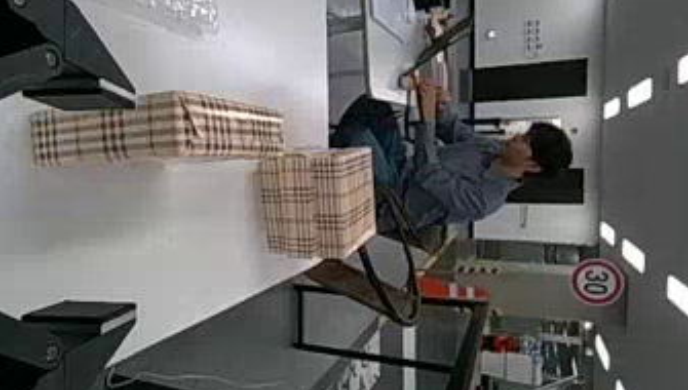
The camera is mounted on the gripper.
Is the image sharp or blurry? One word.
blurry

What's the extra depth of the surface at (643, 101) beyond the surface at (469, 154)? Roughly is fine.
4597 millimetres

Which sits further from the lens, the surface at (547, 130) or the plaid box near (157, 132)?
The surface at (547, 130)

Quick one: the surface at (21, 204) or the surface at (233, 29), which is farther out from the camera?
The surface at (233, 29)

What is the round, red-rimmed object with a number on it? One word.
sign

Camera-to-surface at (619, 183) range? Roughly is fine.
8015 millimetres

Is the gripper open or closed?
It is open.

